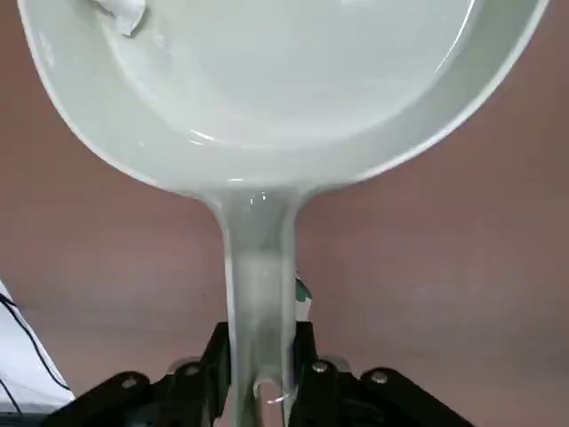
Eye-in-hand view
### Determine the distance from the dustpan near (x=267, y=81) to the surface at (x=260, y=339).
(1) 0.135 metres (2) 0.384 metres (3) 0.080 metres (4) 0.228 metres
(1)

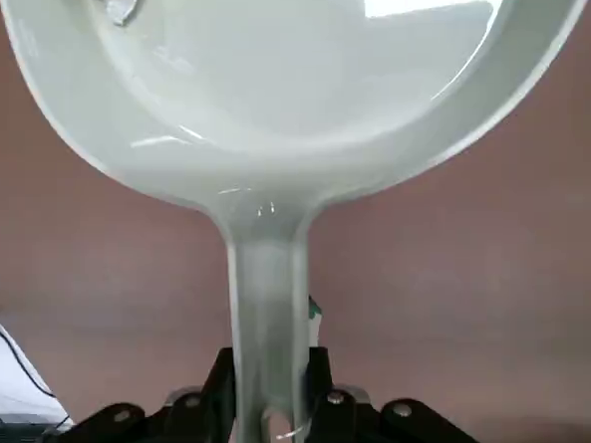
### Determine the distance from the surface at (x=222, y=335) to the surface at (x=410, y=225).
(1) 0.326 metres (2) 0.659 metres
(1)

